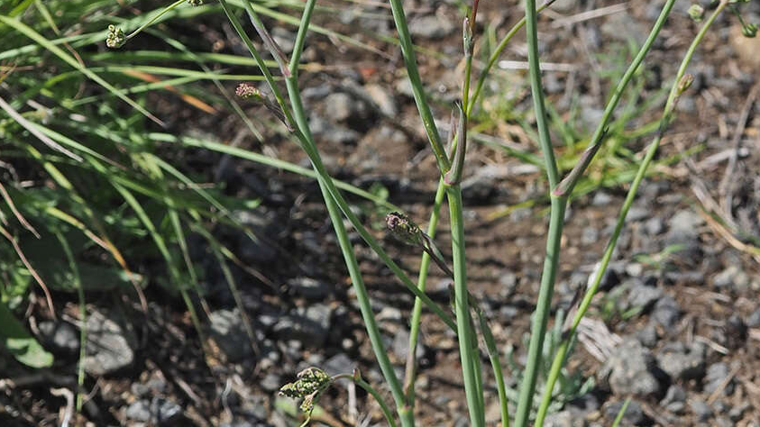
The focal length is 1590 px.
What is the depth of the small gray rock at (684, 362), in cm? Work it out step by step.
Opposite edges: (655, 360), (707, 360)
True span ≈ 8.8 cm
Span in pixels = 707 - 655 = 52 px
Depth = focal length * true span / span in pixels = 1590 * 8.8 / 52 = 269.1 cm
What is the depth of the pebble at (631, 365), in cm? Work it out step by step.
Opposite edges: (634, 338), (634, 398)
True span ≈ 10.0 cm
Span in pixels = 398 - 338 = 60 px
Depth = focal length * true span / span in pixels = 1590 * 10.0 / 60 = 265.0 cm
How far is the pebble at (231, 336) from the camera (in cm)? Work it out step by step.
Opposite edges: (232, 308), (232, 363)
True span ≈ 9.1 cm
Span in pixels = 363 - 308 = 55 px
Depth = focal length * true span / span in pixels = 1590 * 9.1 / 55 = 263.1 cm
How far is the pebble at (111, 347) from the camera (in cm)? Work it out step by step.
Opposite edges: (96, 308), (96, 377)
True span ≈ 11.1 cm
Span in pixels = 377 - 308 = 69 px
Depth = focal length * true span / span in pixels = 1590 * 11.1 / 69 = 255.8 cm
